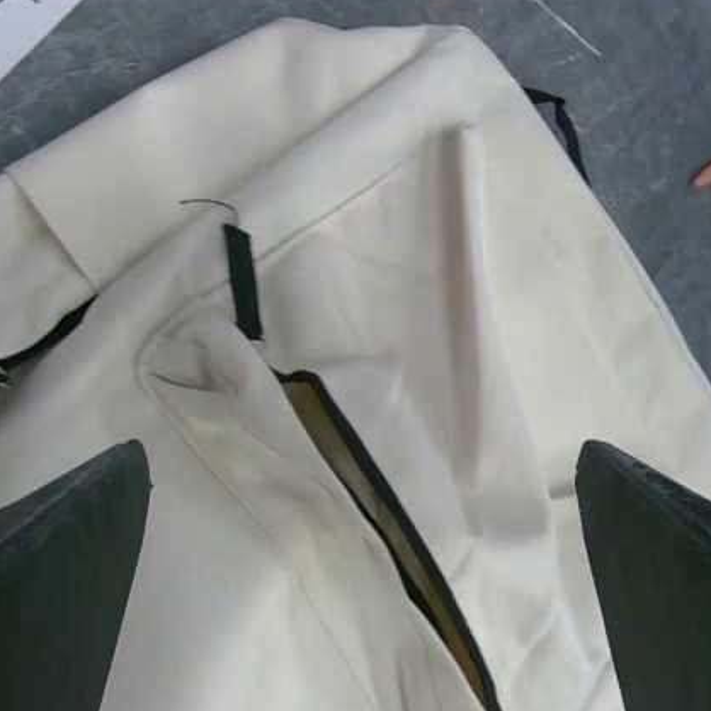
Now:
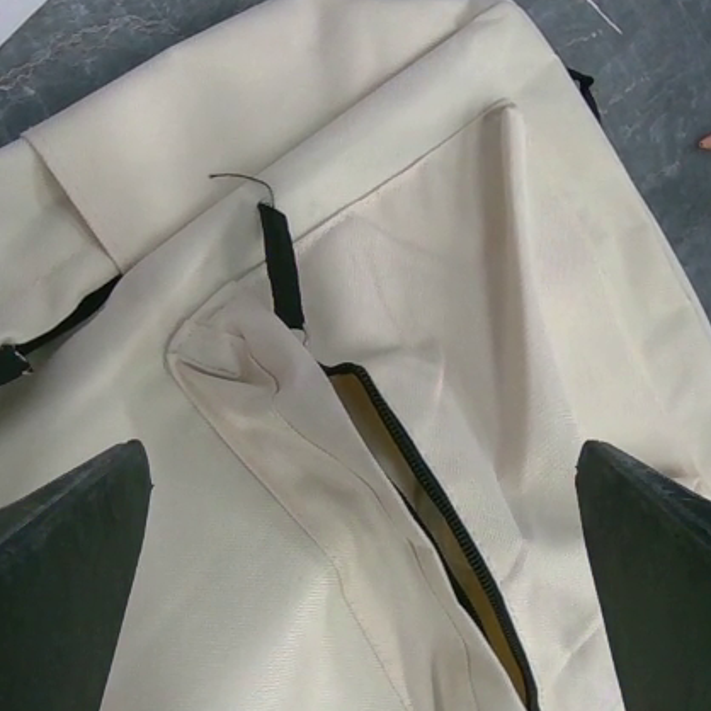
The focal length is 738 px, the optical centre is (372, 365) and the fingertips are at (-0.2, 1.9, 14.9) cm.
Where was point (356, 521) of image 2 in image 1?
[315, 521]
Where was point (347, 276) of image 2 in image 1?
[309, 290]
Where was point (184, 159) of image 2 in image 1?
[155, 187]
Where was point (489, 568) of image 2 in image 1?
[438, 565]
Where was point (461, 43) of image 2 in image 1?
[419, 70]
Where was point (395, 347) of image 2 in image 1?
[353, 356]
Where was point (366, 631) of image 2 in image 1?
[329, 629]
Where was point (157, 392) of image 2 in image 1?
[128, 400]
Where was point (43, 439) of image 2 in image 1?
[21, 444]
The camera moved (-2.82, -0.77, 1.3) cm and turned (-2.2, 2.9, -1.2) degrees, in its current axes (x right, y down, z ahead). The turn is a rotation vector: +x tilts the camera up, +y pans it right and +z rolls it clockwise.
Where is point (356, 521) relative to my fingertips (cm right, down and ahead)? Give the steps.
In image 1: (315, 521)
Lens distortion: small
Corrected for the turn = (315, 521) rotated by (2.2, -2.9, 1.2) degrees = (275, 491)
Shift in x = 275 - 356 = -81 px
Pixels from centre = 275 - 372 = -97 px
Depth = (focal length * move right - pixels from centre * move ahead) / shift = (738 * (-2.82) - (-97) * 1.3) / (-81) = (-2081.16 - (-126.1)) / (-81) = -1955.06 / (-81) = 24.1 cm
Right of the camera = (x - centre x) * depth / focal length = (356 - 372) * 24.1 / 738 = -0.5 cm
Down from the camera = (y - centre y) * depth / focal length = (521 - 365) * 24.1 / 738 = 5.1 cm
Offset = (right, down, depth) - fingertips = (-0.5, 5.1, 24.1) - (-0.2, 1.9, 14.9) = (-0.3, 3.2, 9.2) cm
If I closed now, would that point be between the fingertips? no
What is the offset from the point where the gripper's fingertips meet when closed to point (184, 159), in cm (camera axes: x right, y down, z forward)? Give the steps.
In image 1: (155, 187)
Lens distortion: small
Corrected for the turn = (155, 187) rotated by (2.2, -2.9, 1.2) degrees = (115, 148)
Shift in x = 115 - 184 = -69 px
Pixels from centre = 115 - 372 = -257 px
Depth = (focal length * move right - pixels from centre * move ahead) / shift = (738 * (-2.82) - (-257) * 1.3) / (-69) = (-2081.16 - (-334.1)) / (-69) = -1747.06 / (-69) = 25.3 cm
Right of the camera = (x - centre x) * depth / focal length = (184 - 372) * 25.3 / 738 = -6.4 cm
Down from the camera = (y - centre y) * depth / focal length = (159 - 365) * 25.3 / 738 = -7.1 cm
Offset = (right, down, depth) - fingertips = (-6.4, -7.1, 25.3) - (-0.2, 1.9, 14.9) = (-6.2, -9.0, 10.4) cm
If I closed now, would that point be between the fingertips? no
